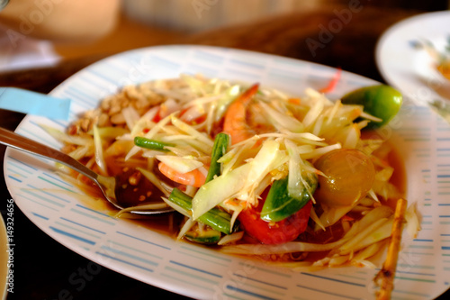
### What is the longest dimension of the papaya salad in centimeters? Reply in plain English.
The estimate for the length of the papaya salad is 21.6 cm.

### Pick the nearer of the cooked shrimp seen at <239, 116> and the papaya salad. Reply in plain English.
Measured from the camera, the closer of the cooked shrimp seen at <239, 116> and the papaya salad is the papaya salad.

